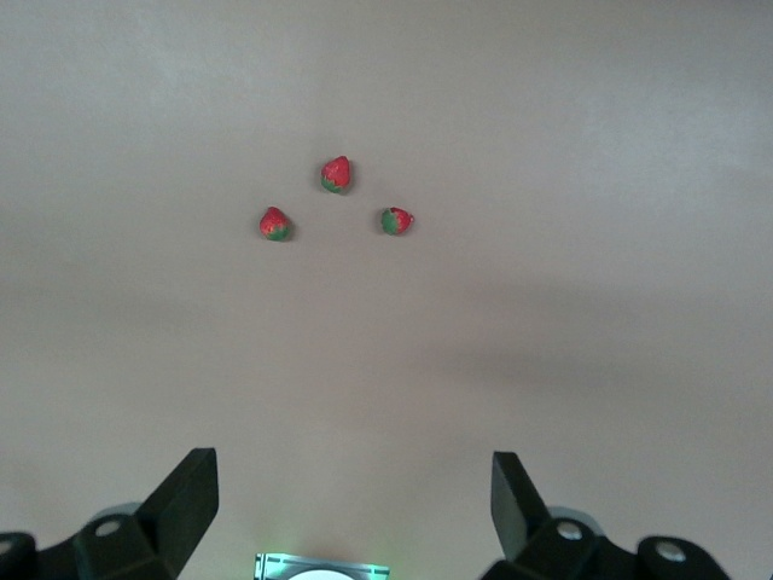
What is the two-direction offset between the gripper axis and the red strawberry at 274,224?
Shift 0.113 m left and 0.093 m up.
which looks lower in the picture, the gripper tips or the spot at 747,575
In the picture, the spot at 747,575 appears lower than the gripper tips.
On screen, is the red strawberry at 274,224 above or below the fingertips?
The red strawberry at 274,224 appears above the fingertips in the picture.
